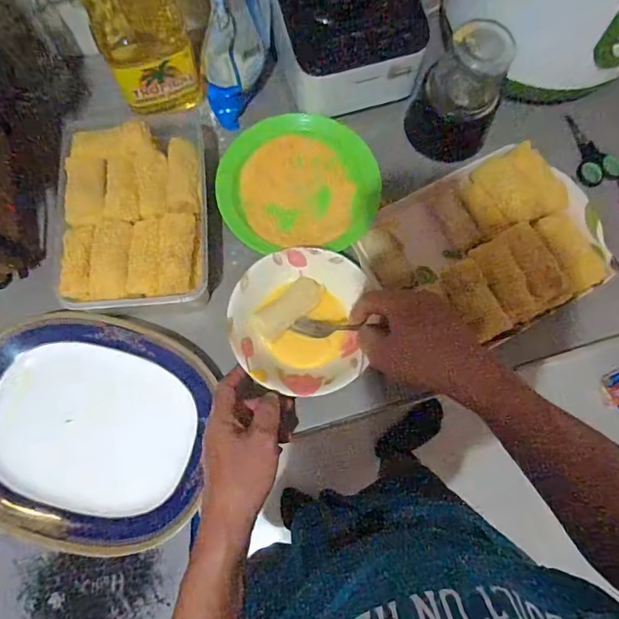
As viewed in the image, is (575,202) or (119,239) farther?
(575,202)

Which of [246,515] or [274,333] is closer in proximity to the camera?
[246,515]

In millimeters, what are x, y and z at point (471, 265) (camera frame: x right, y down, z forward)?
(178, -48, 503)

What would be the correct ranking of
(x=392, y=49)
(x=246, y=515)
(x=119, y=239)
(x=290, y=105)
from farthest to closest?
(x=290, y=105), (x=392, y=49), (x=119, y=239), (x=246, y=515)

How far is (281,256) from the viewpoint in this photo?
0.533m

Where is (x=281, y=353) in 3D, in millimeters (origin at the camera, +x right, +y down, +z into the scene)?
(-33, 51, 534)

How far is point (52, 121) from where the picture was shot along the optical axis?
1.957 feet

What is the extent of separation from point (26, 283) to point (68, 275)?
4.22 inches

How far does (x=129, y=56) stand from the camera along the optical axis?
0.522 m

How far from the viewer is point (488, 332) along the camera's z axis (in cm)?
50.2

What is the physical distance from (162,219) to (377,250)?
25.7cm

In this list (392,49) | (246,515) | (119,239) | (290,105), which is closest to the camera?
(246,515)

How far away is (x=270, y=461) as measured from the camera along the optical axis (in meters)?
0.413

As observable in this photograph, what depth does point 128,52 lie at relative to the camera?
0.518m

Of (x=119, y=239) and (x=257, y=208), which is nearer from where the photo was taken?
(x=119, y=239)

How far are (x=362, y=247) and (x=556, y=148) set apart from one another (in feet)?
0.995

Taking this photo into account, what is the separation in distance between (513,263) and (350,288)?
0.180 meters

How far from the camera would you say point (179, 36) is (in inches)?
20.85

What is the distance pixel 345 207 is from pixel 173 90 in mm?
265

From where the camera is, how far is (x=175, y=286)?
486 mm

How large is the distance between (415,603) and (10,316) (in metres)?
0.548

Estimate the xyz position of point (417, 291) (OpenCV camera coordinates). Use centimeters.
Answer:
(12.1, -2.0, 51.4)

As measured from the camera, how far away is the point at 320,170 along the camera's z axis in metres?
0.602
